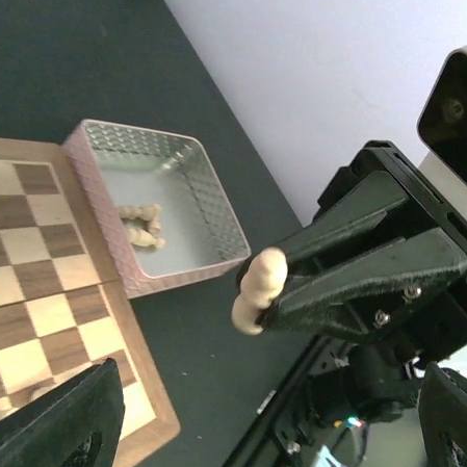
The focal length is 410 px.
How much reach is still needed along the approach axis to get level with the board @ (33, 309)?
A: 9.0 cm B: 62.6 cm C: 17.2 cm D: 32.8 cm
C
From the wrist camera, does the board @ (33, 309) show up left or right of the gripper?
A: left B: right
A
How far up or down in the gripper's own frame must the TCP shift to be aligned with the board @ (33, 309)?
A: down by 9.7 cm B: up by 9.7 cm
A
